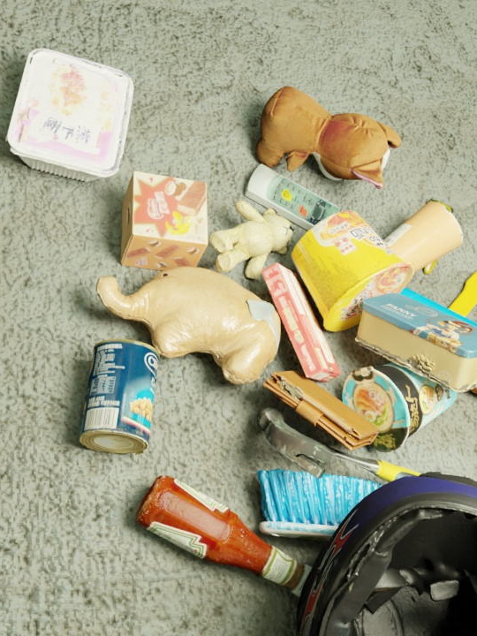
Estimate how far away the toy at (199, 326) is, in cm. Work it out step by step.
Endpoints: (98, 278), (278, 348)
True span ≈ 23.2 cm
Span in the image = sqrt((278 - 98)^2 + (348 - 278)^2) = 193 px
Focal length ≈ 810 px
Distance = focal length * true span / span in the image = 810 * 23.2 / 193 = 97.4 cm
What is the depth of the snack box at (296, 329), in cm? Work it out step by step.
Endpoints: (274, 262), (325, 382)
True span ≈ 16.5 cm
Span in the image = sqrt((325 - 274)^2 + (382 - 262)^2) = 130 px
Distance = focal length * true span / span in the image = 810 * 16.5 / 130 = 102.8 cm
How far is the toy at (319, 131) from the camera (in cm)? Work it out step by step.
Endpoints: (260, 117), (385, 165)
True span ≈ 19.1 cm
Span in the image = sqrt((385 - 260)^2 + (165 - 117)^2) = 134 px
Distance = focal length * true span / span in the image = 810 * 19.1 / 134 = 115.5 cm
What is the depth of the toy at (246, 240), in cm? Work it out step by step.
Endpoints: (272, 209), (222, 272)
True span ≈ 10.4 cm
Span in the image = sqrt((272 - 222)^2 + (272 - 209)^2) = 80 px
Distance = focal length * true span / span in the image = 810 * 10.4 / 80 = 105.3 cm
